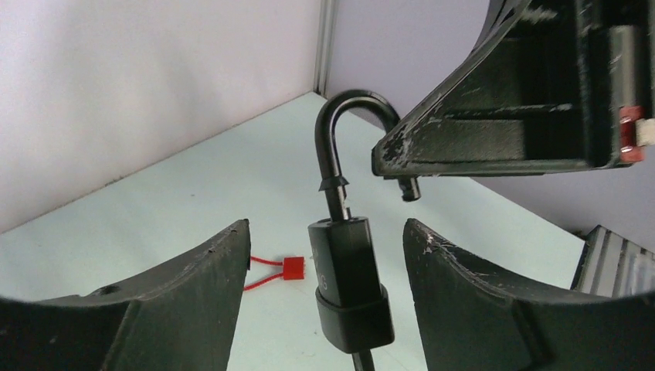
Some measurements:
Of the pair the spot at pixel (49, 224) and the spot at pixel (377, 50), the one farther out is the spot at pixel (377, 50).
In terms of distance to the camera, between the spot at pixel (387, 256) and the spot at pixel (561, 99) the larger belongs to the spot at pixel (387, 256).
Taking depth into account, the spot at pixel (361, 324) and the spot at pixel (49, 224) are 599 millimeters apart.
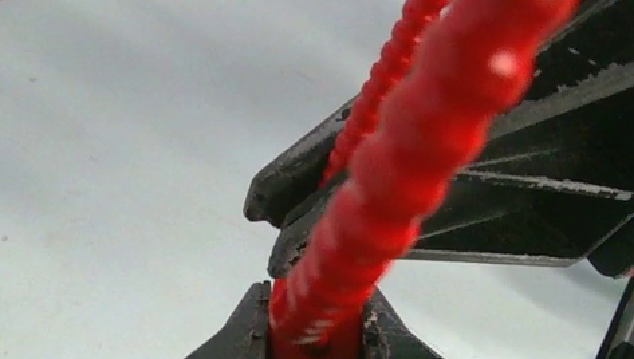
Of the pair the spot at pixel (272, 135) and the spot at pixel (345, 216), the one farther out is the spot at pixel (272, 135).
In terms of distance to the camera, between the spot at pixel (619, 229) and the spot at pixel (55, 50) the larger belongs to the spot at pixel (55, 50).
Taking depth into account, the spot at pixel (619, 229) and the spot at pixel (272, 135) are 474 millimeters apart.
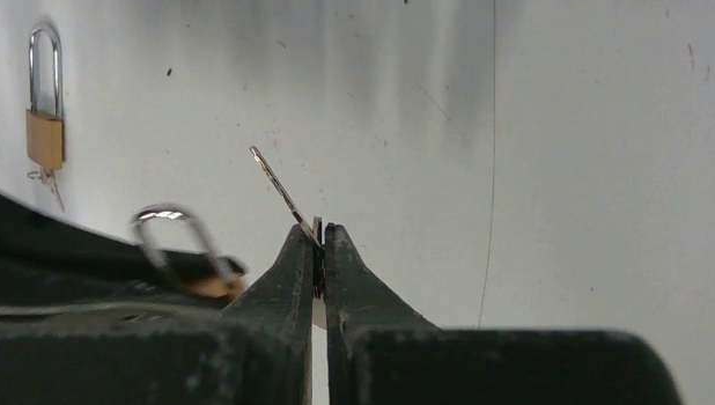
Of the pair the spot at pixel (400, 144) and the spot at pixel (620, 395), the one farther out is the spot at pixel (400, 144).
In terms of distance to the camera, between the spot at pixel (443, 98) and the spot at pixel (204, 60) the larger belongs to the spot at pixel (204, 60).
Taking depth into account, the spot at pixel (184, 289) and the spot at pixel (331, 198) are 107 millimeters apart.
